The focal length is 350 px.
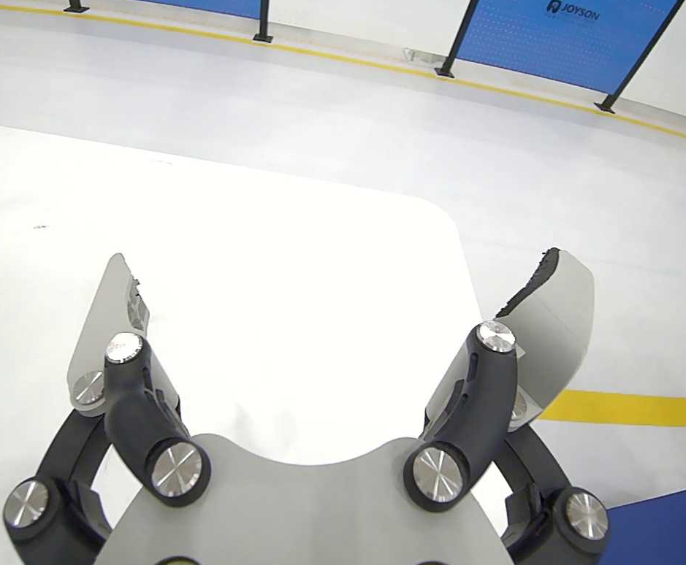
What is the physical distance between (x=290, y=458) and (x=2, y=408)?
0.199 m

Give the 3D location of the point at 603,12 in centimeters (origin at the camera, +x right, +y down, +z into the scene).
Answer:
(182.3, -184.0, 209.9)

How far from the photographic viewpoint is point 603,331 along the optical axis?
1.351 m

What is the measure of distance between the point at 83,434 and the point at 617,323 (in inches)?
67.75

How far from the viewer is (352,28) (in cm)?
206.4

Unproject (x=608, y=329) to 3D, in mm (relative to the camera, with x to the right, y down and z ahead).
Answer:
(1001, 182, 1359)

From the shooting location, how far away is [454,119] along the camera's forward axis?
2041mm

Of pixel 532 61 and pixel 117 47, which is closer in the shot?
pixel 117 47

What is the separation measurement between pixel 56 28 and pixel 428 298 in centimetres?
267.9

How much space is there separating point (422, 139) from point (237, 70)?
3.672ft

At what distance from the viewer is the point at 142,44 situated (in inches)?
69.41

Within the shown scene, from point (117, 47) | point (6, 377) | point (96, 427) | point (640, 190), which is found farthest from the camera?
point (640, 190)

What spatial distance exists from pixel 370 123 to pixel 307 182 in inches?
61.50

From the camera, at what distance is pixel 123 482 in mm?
228

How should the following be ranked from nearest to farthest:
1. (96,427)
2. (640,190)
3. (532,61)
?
1. (96,427)
2. (640,190)
3. (532,61)

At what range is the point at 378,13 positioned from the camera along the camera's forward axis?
2010 millimetres

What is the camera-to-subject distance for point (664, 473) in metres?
1.103

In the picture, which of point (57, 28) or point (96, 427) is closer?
point (96, 427)

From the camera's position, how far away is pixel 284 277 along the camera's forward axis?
0.340 meters

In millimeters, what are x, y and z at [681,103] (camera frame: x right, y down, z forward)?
(2881, -1466, 2653)

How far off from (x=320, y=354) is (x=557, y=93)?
3247 mm

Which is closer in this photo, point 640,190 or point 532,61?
point 640,190

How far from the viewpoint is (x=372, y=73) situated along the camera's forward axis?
7.049 feet
